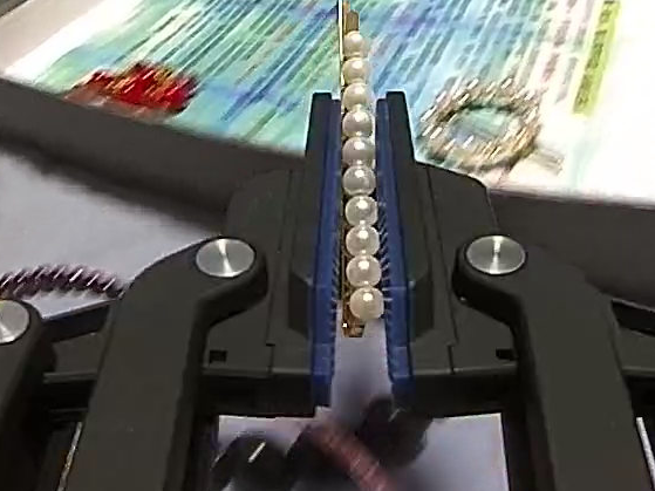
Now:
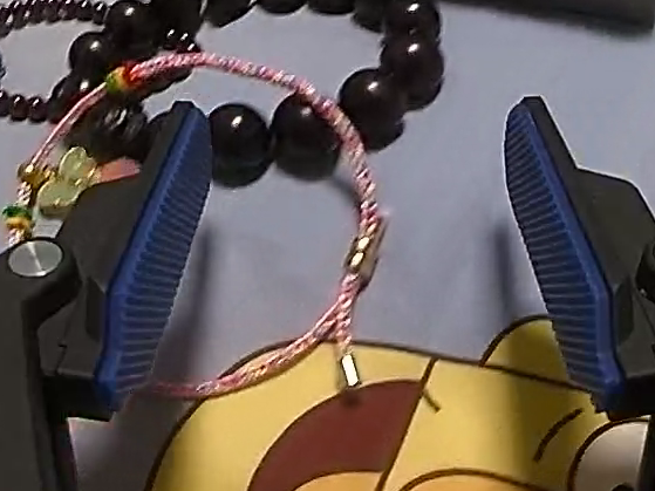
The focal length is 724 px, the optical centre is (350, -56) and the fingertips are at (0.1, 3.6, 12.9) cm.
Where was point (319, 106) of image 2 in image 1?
[336, 451]
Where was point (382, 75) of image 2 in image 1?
[402, 404]
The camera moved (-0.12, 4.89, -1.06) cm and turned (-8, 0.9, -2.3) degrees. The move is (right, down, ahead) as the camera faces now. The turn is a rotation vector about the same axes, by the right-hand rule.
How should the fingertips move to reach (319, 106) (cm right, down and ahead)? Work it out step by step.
Match in image 1: (336, 451)
Lens distortion: too large to triangulate
Depth by eye: about 14.1 cm
Right of the camera = (x - centre x) * depth / focal length = (319 - 350) * 14.1 / 724 = -0.6 cm
Down from the camera = (y - centre y) * depth / focal length = (106 - (-56)) * 14.1 / 724 = 3.2 cm
Offset = (right, down, depth) - fingertips = (-0.6, 3.2, 14.1) - (0.1, 3.6, 12.9) = (-0.7, -0.4, 1.2) cm
Between the fingers? maybe
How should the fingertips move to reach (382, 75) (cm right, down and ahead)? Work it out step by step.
Match in image 1: (402, 404)
Lens distortion: too large to triangulate
Depth by eye: about 15.0 cm
Right of the camera = (x - centre x) * depth / focal length = (382 - 350) * 15.0 / 724 = 0.7 cm
Down from the camera = (y - centre y) * depth / focal length = (75 - (-56)) * 15.0 / 724 = 2.7 cm
Offset = (right, down, depth) - fingertips = (0.7, 2.7, 15.0) - (0.1, 3.6, 12.9) = (0.6, -0.9, 2.1) cm
Between the fingers? no
